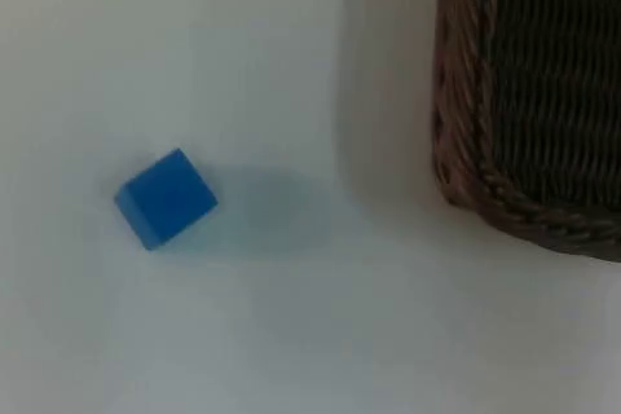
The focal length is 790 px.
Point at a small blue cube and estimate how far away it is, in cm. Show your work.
Pixel: (168, 197)
Edges: (130, 223), (199, 176)
Size in the image = sqrt((199 - 130)**2 + (223 - 176)**2) = 83 px
True size ~ 3.6 cm
Depth = focal length * true size / size in the image = 790 * 3.6 / 83 = 34.3 cm
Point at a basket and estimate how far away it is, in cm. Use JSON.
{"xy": [527, 54], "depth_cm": 39.7}
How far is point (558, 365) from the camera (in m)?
0.383
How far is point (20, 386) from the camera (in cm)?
32.0
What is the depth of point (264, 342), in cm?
34.9
